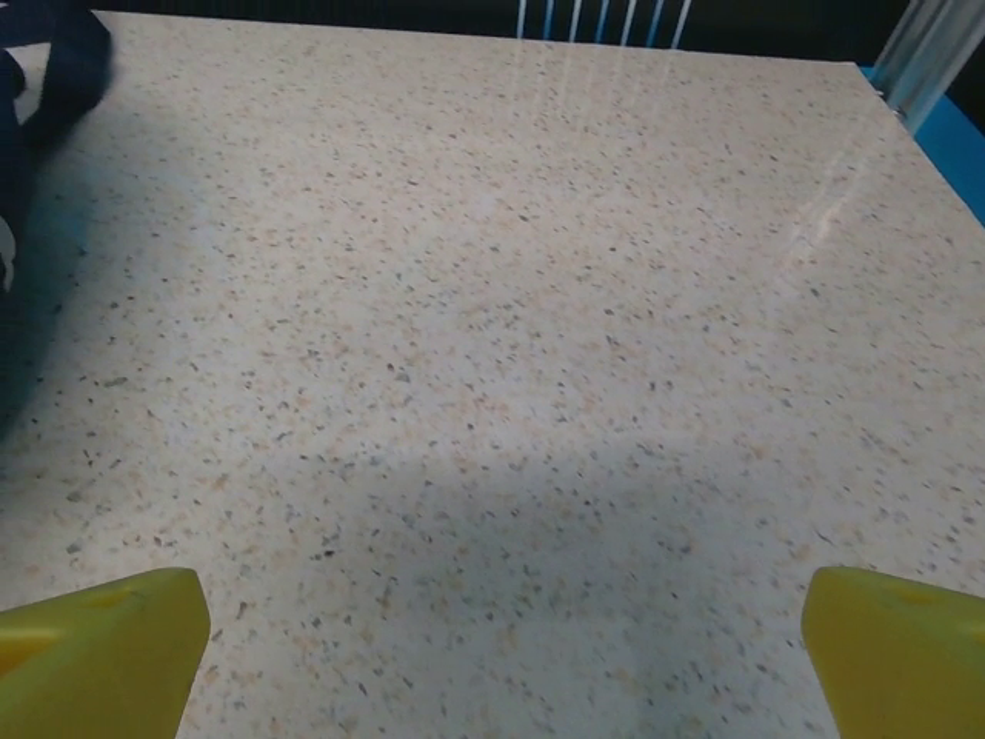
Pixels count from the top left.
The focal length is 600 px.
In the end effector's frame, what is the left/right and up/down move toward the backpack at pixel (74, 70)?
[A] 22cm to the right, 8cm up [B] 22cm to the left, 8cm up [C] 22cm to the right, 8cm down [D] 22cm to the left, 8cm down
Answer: B
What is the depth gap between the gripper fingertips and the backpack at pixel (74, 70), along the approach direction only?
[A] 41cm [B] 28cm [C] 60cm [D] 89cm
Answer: B
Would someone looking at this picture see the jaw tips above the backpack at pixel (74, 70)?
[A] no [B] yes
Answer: A
